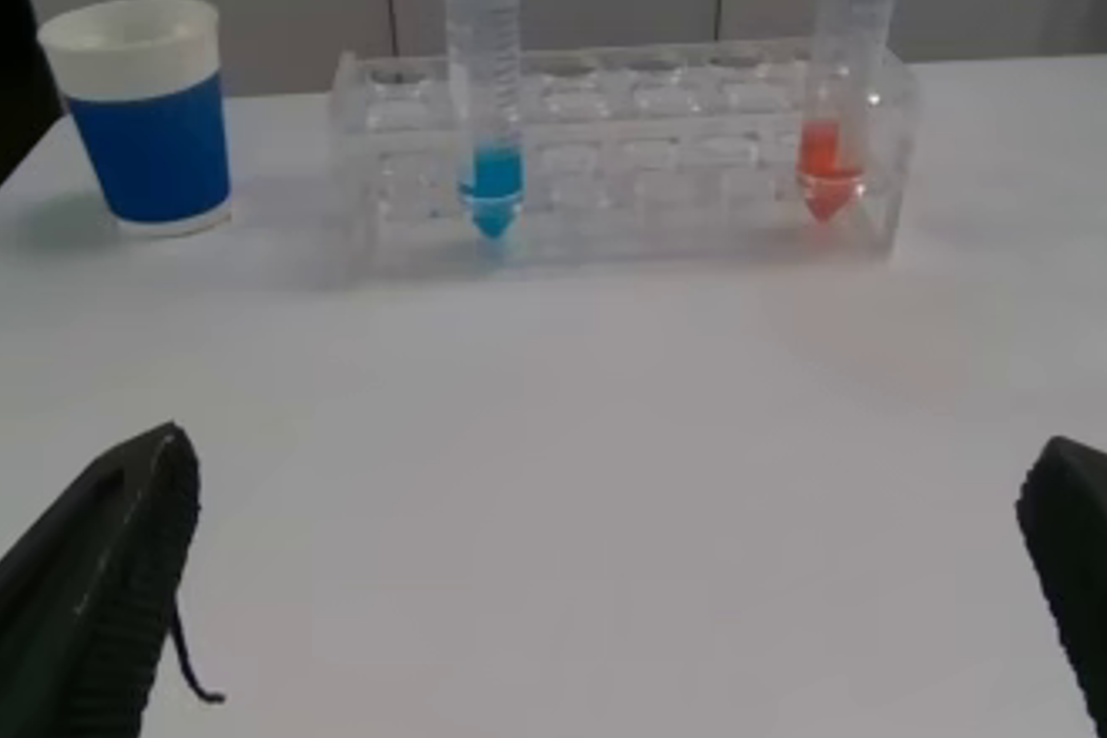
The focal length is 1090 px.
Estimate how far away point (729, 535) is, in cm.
33.7
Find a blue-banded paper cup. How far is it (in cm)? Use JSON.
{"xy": [135, 45], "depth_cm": 44.5}
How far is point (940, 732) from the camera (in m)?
0.276
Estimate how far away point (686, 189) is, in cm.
45.9
